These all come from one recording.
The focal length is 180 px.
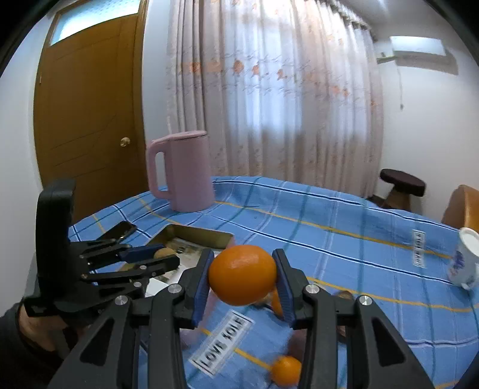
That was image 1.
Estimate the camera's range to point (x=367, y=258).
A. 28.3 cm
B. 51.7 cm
A. 28.3 cm
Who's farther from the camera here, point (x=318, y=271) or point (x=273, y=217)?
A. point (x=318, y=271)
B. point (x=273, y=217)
B. point (x=273, y=217)
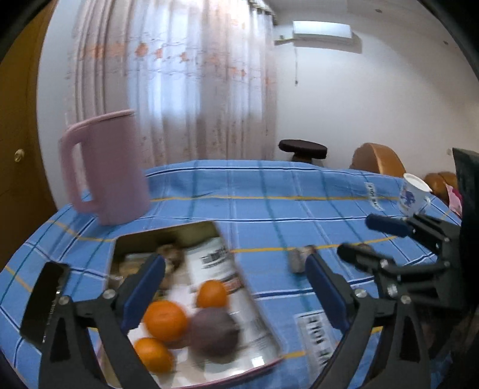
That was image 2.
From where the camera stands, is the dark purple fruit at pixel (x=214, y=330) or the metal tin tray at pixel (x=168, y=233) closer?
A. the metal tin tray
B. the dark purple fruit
B. the dark purple fruit
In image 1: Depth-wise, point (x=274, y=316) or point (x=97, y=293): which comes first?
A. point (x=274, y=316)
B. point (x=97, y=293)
B. point (x=97, y=293)
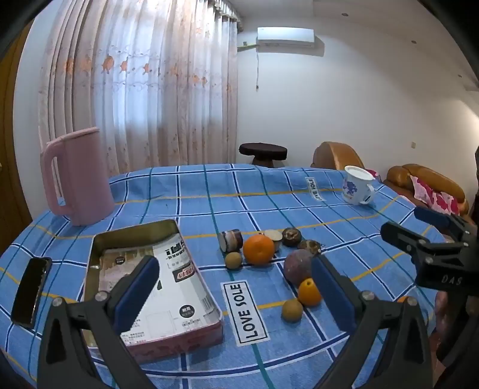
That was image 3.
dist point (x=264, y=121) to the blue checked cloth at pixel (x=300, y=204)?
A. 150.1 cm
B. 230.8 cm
B. 230.8 cm
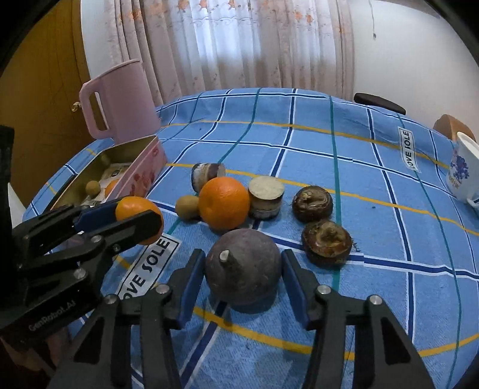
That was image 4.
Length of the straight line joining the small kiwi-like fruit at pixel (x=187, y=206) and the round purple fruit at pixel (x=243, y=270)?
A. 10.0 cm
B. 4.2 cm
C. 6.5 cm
A. 10.0 cm
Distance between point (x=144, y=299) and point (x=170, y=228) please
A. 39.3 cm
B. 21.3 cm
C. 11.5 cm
C. 11.5 cm
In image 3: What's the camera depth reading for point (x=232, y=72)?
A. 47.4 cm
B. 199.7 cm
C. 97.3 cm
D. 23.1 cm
B. 199.7 cm
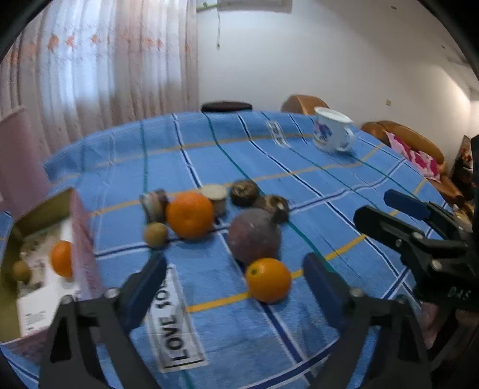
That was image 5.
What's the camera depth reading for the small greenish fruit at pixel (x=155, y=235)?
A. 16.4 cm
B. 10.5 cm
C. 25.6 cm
A. 16.4 cm
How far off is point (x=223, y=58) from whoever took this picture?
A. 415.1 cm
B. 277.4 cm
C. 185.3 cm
C. 185.3 cm
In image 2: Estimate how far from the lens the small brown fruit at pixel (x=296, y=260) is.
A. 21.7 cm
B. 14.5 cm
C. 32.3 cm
A. 21.7 cm
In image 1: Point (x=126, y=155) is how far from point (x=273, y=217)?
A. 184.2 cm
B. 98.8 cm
B. 98.8 cm
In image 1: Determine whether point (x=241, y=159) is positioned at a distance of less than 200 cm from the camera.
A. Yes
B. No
A. Yes
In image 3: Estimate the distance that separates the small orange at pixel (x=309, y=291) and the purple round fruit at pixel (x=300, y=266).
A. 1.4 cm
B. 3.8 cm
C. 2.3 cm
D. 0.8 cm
B. 3.8 cm
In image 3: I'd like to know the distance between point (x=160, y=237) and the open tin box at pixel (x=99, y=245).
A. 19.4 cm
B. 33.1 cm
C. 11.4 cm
C. 11.4 cm
